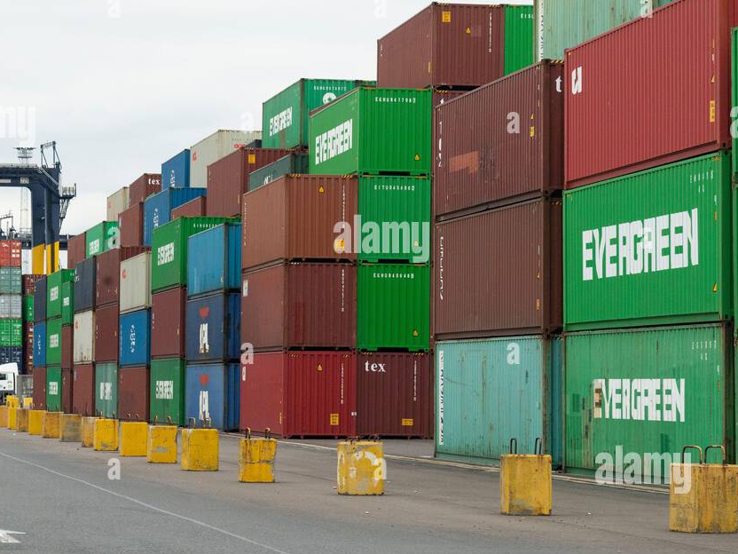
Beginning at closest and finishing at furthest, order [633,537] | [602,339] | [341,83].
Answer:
1. [633,537]
2. [602,339]
3. [341,83]

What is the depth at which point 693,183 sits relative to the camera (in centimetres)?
2402

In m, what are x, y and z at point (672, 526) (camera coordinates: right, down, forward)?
(3.62, 2.96, 17.71)

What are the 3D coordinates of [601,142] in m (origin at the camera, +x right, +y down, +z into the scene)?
(4.26, -2.46, 27.25)

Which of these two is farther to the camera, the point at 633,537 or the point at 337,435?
the point at 337,435

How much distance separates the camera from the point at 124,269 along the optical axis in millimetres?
67658

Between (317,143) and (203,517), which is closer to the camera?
(203,517)

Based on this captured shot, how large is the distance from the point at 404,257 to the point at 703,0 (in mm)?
21043

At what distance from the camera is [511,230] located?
30.6 meters

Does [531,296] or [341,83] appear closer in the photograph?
[531,296]

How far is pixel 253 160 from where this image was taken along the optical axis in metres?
53.9

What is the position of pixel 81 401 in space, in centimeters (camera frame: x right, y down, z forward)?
(-1493, 646, 7742)

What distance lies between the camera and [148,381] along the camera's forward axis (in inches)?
2441

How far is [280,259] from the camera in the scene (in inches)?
1742

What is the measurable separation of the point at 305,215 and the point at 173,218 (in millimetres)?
21717

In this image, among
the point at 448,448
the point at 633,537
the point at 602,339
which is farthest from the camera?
the point at 448,448

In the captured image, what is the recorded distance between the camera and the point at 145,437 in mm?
36194

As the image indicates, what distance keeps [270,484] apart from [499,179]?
29.7 feet

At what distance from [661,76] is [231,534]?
12.3 metres

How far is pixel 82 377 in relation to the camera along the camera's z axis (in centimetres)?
7655

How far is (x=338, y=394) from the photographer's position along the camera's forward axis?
4381cm

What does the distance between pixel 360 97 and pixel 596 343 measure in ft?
56.2

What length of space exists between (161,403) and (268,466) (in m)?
33.6
